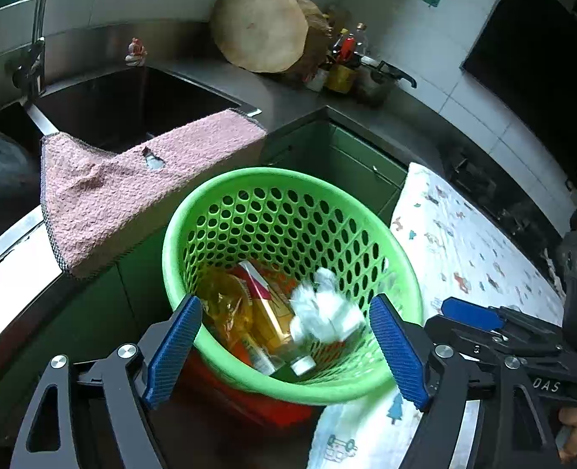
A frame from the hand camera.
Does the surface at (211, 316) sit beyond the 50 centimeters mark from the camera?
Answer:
No
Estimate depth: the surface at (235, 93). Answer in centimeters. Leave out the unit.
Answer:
52.9
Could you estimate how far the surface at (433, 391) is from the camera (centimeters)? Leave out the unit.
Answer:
6.2
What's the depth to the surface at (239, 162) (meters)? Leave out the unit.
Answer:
0.394
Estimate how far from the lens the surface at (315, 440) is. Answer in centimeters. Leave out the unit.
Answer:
21.0
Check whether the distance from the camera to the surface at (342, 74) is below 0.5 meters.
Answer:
No
